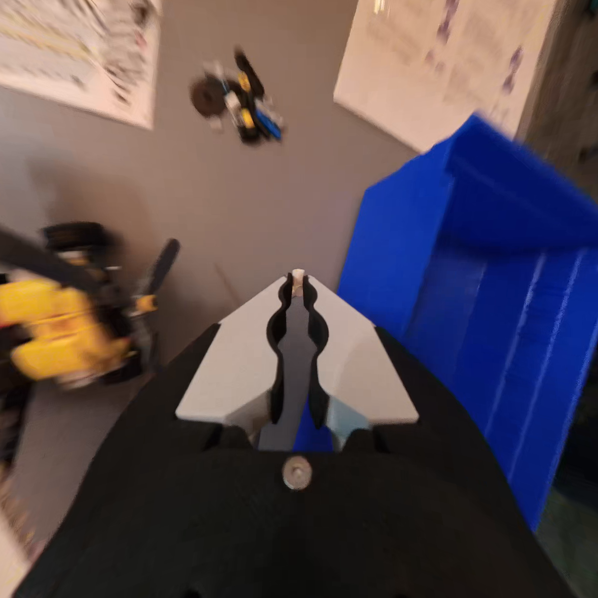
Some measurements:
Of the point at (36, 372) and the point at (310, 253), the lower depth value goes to the point at (36, 372).
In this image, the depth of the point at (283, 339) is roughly 230 mm.
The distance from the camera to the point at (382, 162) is 237 mm.
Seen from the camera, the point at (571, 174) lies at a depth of 1442 mm.
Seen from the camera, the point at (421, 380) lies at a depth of 74 mm.
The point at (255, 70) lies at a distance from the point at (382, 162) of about 129 mm.
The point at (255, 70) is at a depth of 191 mm.
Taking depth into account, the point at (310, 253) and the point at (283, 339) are 82 mm apart.
